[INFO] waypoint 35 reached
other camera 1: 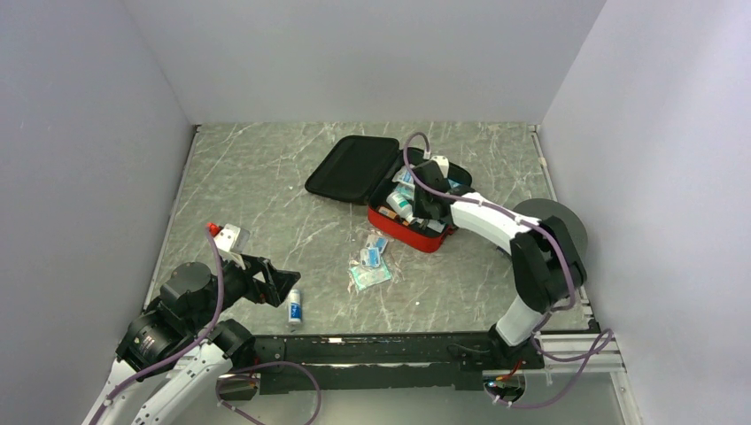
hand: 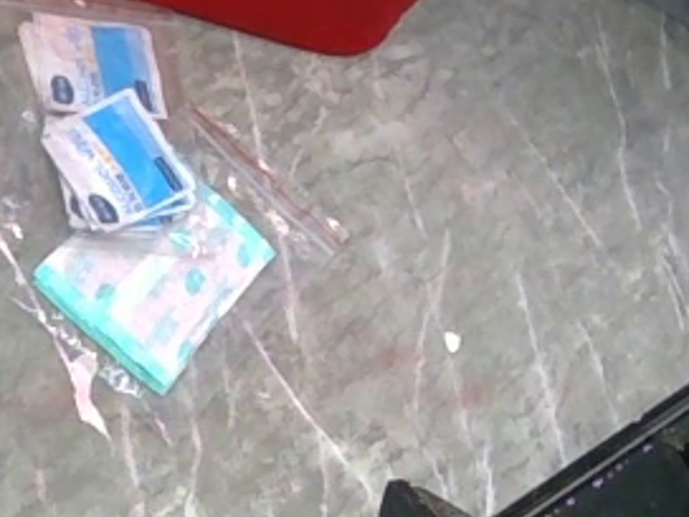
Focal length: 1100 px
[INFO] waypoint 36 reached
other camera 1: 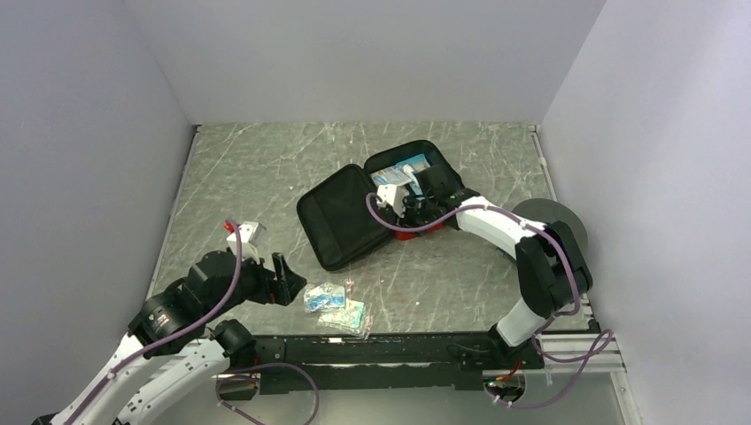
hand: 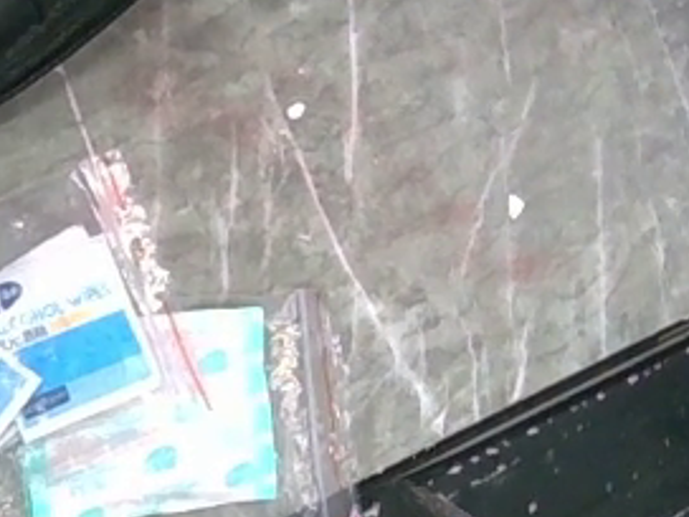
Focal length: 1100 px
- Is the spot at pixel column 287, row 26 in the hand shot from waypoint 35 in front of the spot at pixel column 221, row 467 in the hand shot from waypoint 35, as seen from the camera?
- No.
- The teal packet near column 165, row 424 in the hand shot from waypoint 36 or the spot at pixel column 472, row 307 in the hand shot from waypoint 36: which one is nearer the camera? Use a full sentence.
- The teal packet near column 165, row 424 in the hand shot from waypoint 36 is nearer the lens.
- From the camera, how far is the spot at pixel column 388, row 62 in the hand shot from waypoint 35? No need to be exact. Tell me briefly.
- Approximately 554 millimetres.
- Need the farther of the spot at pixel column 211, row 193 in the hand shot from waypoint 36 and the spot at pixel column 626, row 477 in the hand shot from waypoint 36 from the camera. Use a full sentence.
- My answer is the spot at pixel column 626, row 477 in the hand shot from waypoint 36.
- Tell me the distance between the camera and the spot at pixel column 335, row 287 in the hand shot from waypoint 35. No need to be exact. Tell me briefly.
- Estimated at 479 millimetres.
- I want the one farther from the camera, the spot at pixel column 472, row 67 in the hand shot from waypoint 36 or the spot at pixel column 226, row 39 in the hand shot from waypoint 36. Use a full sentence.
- It would be the spot at pixel column 472, row 67 in the hand shot from waypoint 36.
